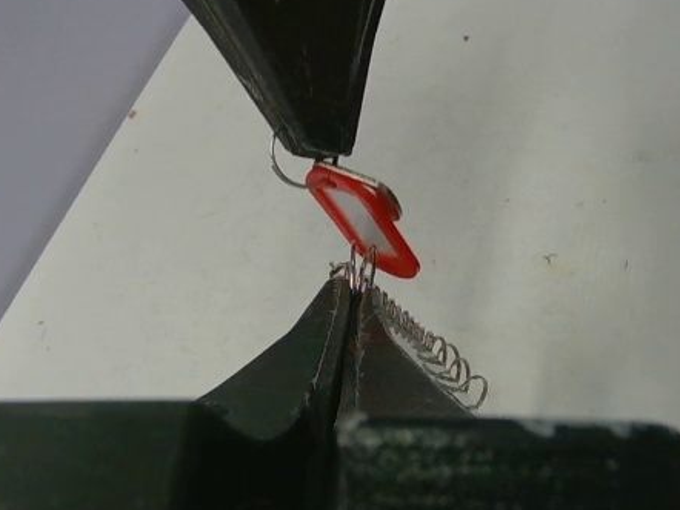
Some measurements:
- Who is nearer to the camera, the surface at <222, 370> or the surface at <360, 23>?
1) the surface at <360, 23>
2) the surface at <222, 370>
- 1)
- Say whether the surface at <631, 324> sits closer to the lens than the surface at <393, 140> does.
1) No
2) Yes
- 2)
- From where this photo was taken, how far away is the surface at <108, 88>?
1) 790 mm
2) 1136 mm
- 1)
